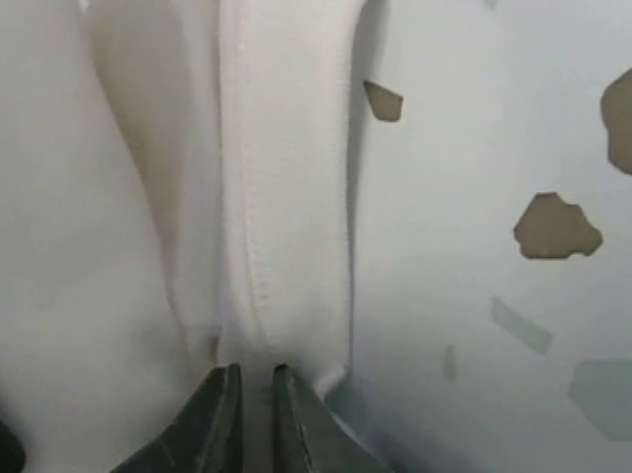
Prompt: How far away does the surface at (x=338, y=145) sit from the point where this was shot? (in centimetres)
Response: I'd say 12.7 cm.

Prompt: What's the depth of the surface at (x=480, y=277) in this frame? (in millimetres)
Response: That's 109 mm.

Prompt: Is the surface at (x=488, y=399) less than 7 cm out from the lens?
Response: No.

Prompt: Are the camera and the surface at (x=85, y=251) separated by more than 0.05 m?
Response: Yes.

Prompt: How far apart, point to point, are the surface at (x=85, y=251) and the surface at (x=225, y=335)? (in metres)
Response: Around 0.028 m, point to point.

